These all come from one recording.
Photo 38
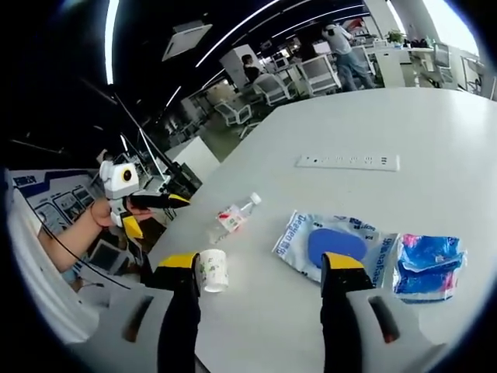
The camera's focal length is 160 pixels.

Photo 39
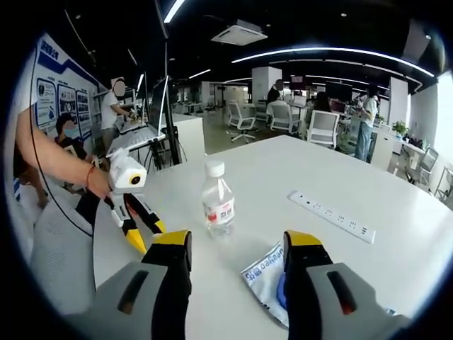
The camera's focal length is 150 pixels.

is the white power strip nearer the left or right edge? right
